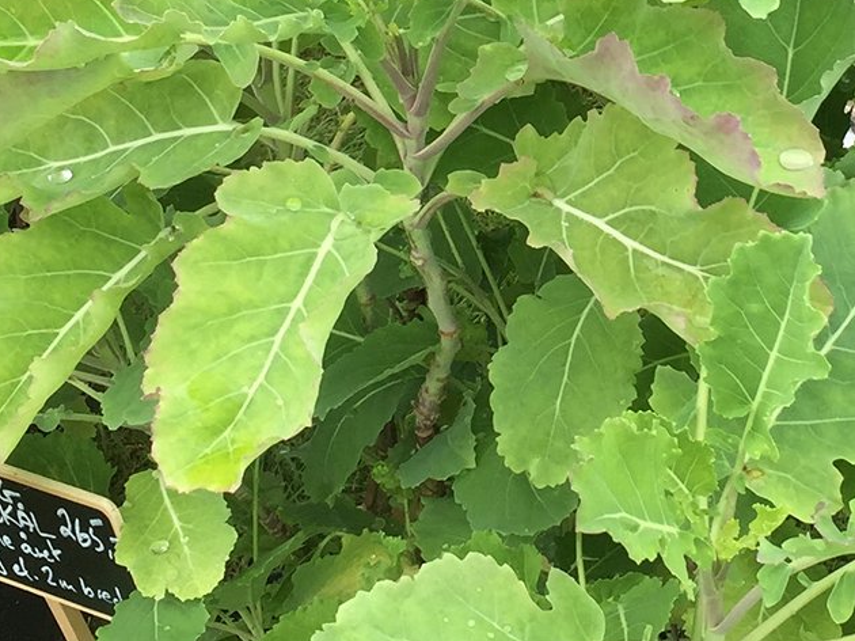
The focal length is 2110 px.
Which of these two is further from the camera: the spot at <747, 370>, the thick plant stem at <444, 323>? thick plant stem at <444, 323>
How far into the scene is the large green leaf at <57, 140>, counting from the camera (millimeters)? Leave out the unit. 930
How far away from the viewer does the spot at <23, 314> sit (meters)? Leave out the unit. 0.934
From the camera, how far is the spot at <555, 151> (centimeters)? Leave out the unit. 94.9
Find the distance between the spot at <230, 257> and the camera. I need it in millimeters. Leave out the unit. 893
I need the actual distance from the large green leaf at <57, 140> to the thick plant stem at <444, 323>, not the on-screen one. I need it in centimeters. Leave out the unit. 22.5
